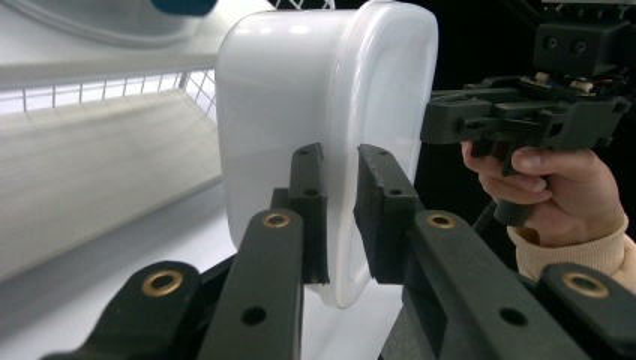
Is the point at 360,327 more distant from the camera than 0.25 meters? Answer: Yes.
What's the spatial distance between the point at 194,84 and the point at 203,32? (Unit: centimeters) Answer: 29.1 centimeters.
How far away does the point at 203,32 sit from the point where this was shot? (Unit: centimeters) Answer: 23.8 centimeters.
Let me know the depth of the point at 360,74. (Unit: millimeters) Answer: 112 millimeters.
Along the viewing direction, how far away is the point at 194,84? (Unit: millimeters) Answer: 505 millimeters.
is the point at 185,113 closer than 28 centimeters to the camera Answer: No.
